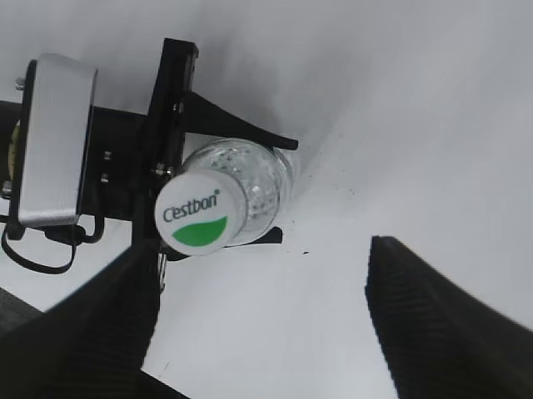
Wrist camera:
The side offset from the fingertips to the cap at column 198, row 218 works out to 23 millimeters to the left.
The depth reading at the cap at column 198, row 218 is 149 millimeters.
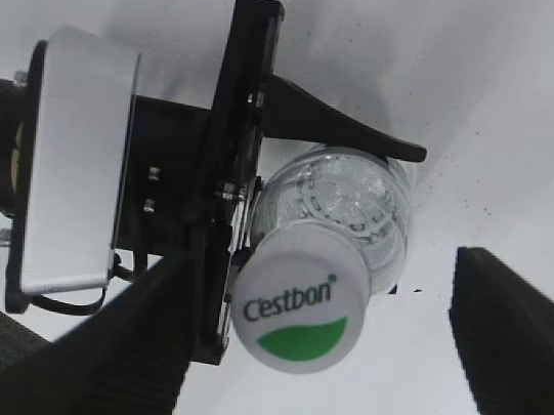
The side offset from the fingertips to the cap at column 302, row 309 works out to 5 millimeters to the left.
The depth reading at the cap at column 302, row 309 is 115 millimeters.
